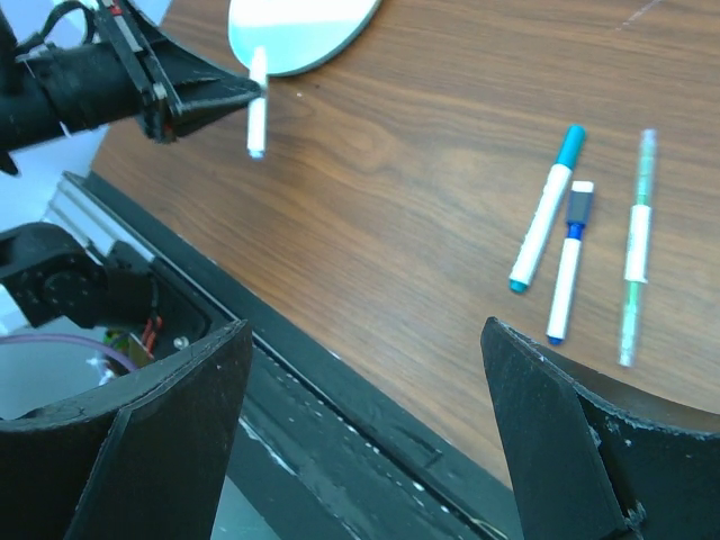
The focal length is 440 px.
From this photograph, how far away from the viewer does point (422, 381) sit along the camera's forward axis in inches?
13.11

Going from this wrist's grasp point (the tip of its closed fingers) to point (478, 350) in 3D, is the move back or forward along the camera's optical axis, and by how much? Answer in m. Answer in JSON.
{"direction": "forward", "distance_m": 0.168}

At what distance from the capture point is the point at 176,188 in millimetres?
515

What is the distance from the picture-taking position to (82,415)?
0.068 meters

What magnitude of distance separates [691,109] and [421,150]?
186 millimetres

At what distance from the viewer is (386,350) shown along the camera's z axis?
35.2 centimetres

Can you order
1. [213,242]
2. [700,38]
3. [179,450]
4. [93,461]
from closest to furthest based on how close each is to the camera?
[93,461] → [179,450] → [700,38] → [213,242]

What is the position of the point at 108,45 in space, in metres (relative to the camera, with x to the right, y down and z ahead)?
(-0.193, -0.171, 0.324)

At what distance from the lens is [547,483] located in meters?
0.094

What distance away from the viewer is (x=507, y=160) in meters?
0.333

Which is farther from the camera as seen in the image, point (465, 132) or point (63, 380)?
point (63, 380)

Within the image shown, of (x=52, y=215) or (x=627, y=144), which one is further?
(x=52, y=215)

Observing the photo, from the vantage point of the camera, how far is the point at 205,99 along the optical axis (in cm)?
35.8

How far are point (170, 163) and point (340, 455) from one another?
0.395 meters

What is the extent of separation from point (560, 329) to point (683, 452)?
0.250 metres

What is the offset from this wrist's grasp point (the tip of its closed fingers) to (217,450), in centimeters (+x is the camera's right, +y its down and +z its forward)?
(-3.8, 2.8, -3.4)

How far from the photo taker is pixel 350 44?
43.0 cm

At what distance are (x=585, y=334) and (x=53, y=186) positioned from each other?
713mm

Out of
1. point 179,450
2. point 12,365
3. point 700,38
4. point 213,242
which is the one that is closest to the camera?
point 179,450

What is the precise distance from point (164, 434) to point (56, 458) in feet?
0.100

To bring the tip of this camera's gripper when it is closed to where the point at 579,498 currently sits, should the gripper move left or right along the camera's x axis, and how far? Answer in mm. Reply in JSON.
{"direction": "right", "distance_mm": 40}

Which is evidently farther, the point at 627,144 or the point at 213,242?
the point at 213,242

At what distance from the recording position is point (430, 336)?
0.336 meters

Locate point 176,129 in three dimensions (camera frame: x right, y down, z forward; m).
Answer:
(-0.161, -0.123, 0.367)

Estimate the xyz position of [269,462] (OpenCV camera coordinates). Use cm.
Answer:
(-8.5, 15.8, 37.5)

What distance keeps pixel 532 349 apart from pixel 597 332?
204 mm

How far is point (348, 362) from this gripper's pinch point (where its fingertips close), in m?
0.223
